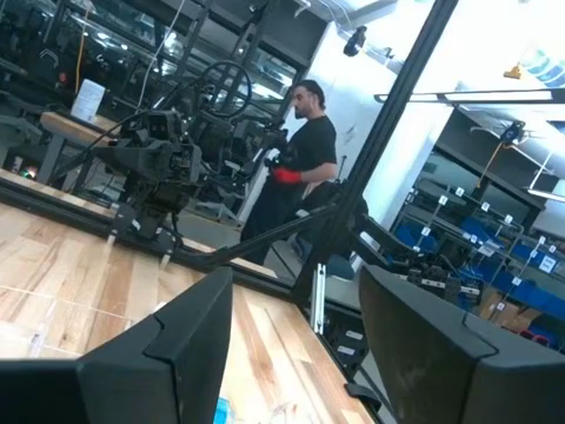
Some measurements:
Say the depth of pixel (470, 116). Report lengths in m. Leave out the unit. 4.68
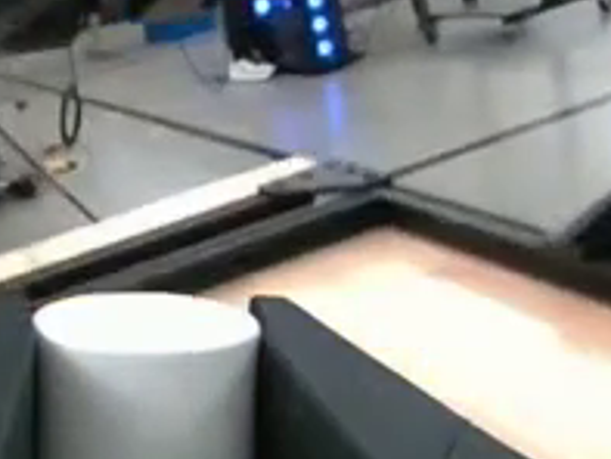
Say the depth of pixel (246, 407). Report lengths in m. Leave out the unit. 0.10
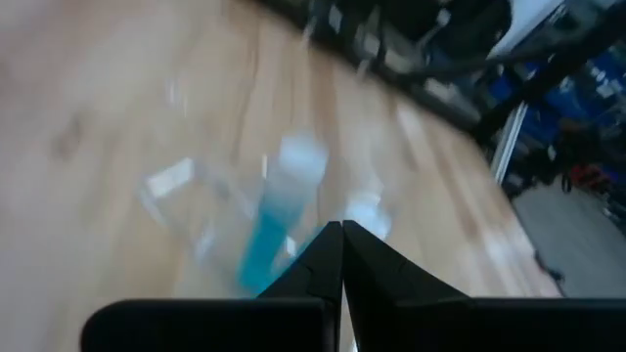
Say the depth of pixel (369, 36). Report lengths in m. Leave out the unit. 0.51
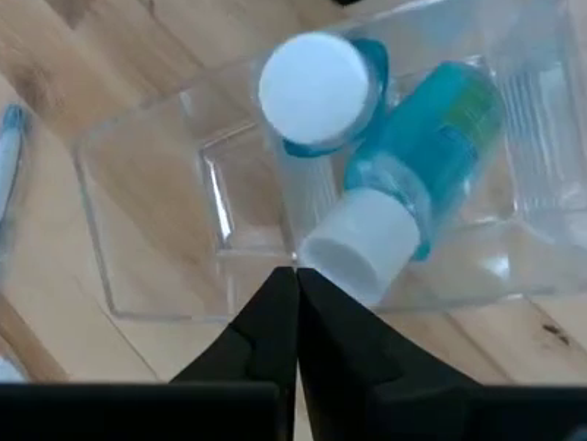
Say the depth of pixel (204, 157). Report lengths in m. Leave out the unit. 0.21
